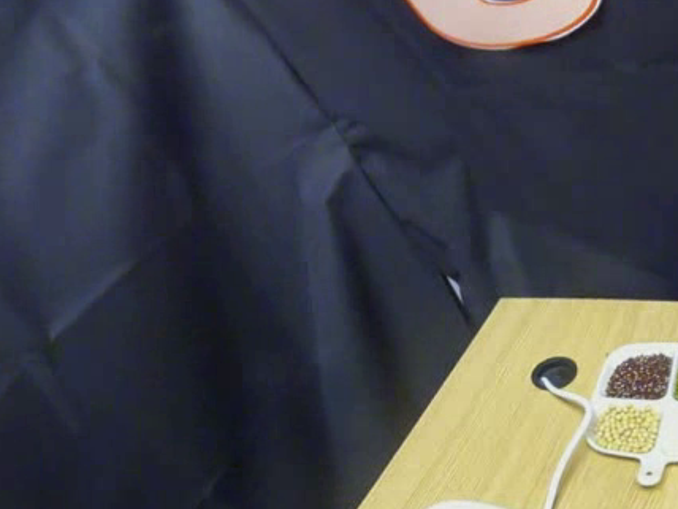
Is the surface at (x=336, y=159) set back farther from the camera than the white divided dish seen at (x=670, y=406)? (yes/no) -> Yes
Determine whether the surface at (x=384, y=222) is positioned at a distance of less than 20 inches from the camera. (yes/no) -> No
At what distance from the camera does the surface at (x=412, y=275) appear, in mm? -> 1032 millimeters
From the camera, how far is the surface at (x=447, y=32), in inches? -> 28.5 inches
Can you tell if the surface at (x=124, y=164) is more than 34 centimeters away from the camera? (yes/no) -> Yes
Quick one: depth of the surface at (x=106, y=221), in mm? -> 786 millimeters
